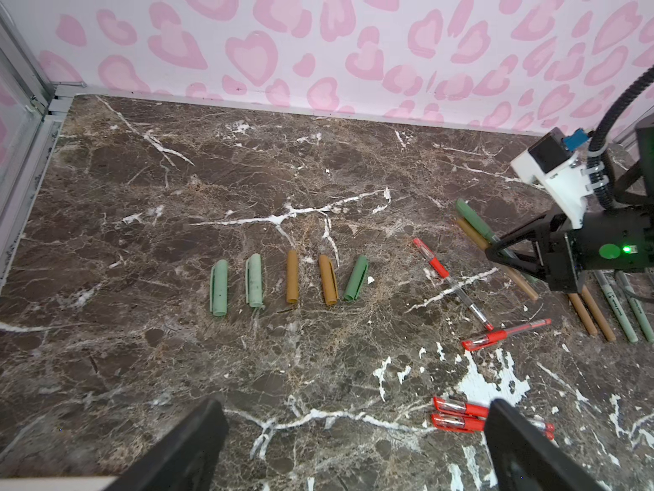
The red pen at <473, 344> is located 30.0 centimeters from the end effector's fingertips.
